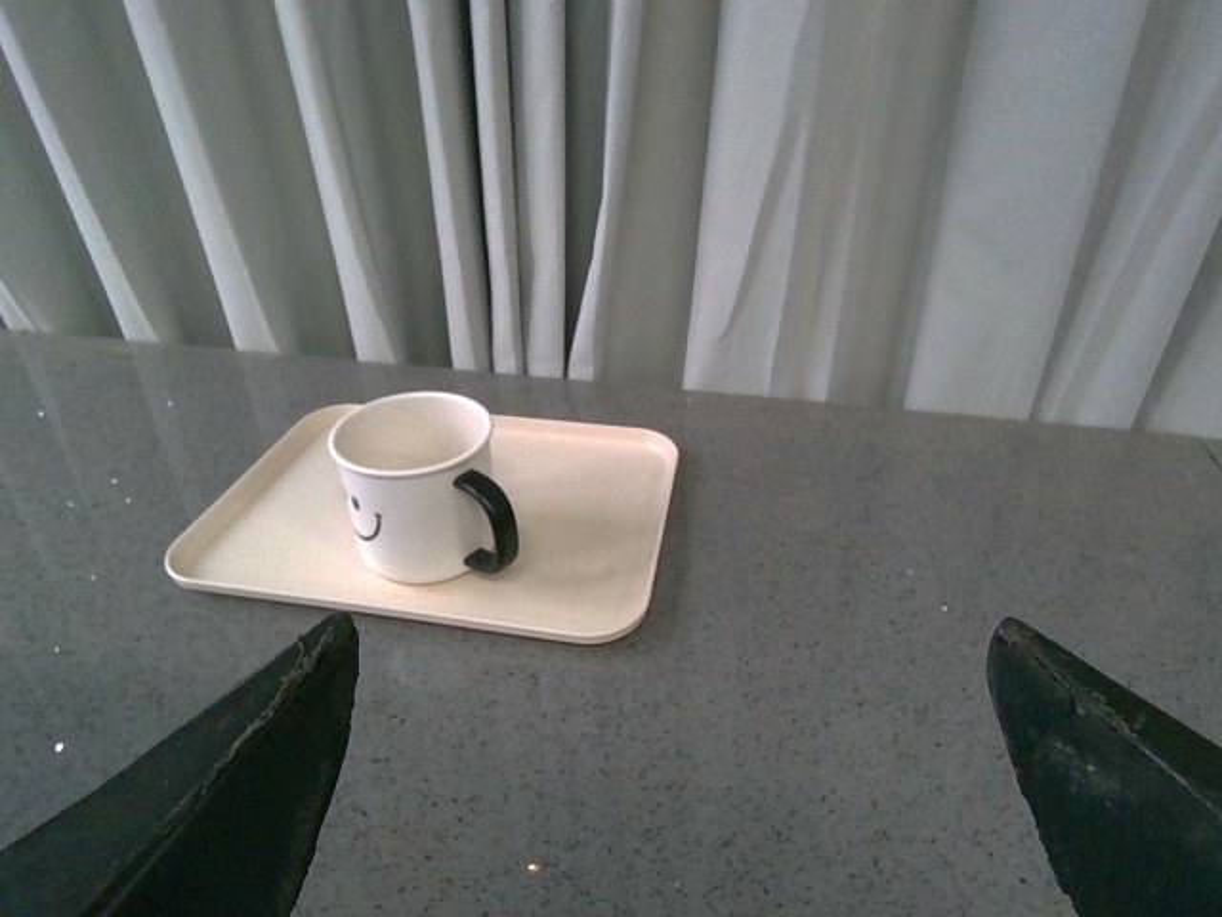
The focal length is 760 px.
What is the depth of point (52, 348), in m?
0.791
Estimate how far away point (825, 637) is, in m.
0.427
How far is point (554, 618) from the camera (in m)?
0.440
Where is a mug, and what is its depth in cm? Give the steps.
Location: (413, 453)
Endpoints: (400, 393), (444, 579)
Apparent span = √((444 - 400)² + (579 - 393)²) = 191 px
Actual span ≈ 12.3 cm
Depth = focal length × actual span / apparent span = 760 × 12.3 / 191 = 48.9 cm
